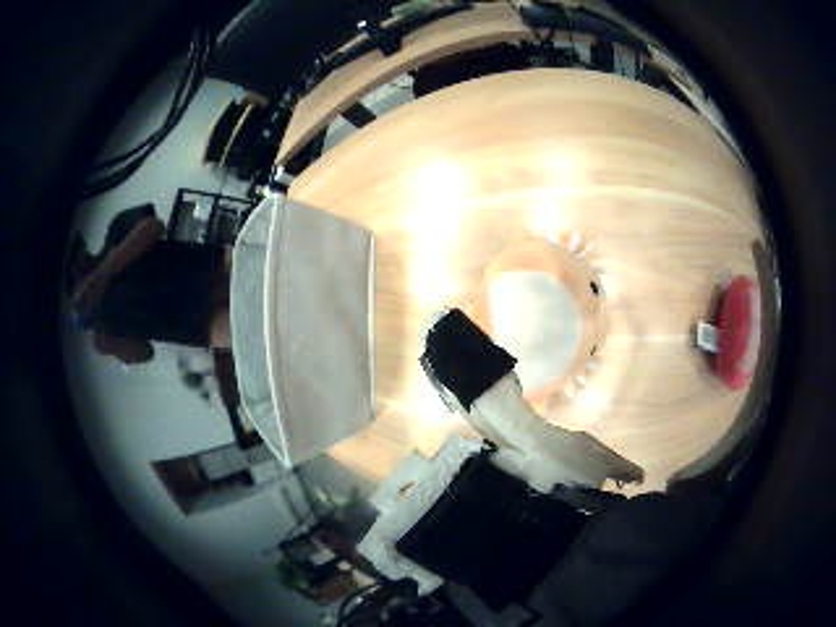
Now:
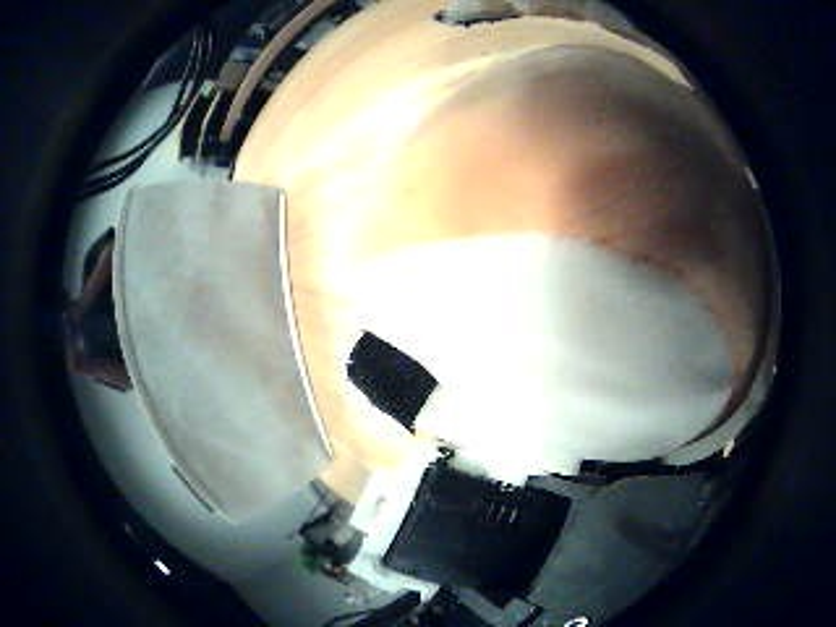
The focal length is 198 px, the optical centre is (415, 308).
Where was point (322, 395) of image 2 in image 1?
[384, 358]
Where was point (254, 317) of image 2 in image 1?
[355, 302]
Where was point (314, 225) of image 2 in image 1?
[402, 258]
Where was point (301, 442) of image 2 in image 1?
[360, 395]
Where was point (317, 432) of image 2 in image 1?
[370, 390]
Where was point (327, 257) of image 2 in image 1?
[411, 275]
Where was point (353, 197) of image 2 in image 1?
[431, 250]
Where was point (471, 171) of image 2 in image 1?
[483, 250]
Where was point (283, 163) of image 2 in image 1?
[370, 213]
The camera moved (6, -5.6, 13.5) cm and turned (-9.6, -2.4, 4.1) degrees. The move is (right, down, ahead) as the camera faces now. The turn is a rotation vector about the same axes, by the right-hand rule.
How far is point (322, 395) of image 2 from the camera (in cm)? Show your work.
Match in image 1: (384, 358)
Lens distortion: too large to triangulate
Estimated depth ≈ 17.3 cm
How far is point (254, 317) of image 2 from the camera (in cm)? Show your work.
Match in image 1: (355, 302)
Lens distortion: too large to triangulate
Estimated depth ≈ 13.8 cm
